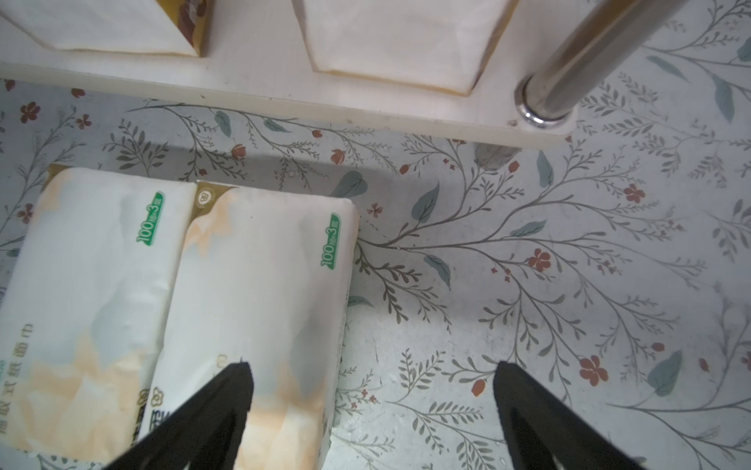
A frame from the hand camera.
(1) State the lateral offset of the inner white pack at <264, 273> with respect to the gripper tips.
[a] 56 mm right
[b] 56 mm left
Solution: b
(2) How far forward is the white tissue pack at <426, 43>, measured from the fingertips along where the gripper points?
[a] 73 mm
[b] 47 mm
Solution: a
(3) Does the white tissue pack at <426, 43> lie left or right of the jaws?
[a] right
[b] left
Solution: a
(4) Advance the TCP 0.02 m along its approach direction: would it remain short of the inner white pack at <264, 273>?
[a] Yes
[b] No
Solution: a
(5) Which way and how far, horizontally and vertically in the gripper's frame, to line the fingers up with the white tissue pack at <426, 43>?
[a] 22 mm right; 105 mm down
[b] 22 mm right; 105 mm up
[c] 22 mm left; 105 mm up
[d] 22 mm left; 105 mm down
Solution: b
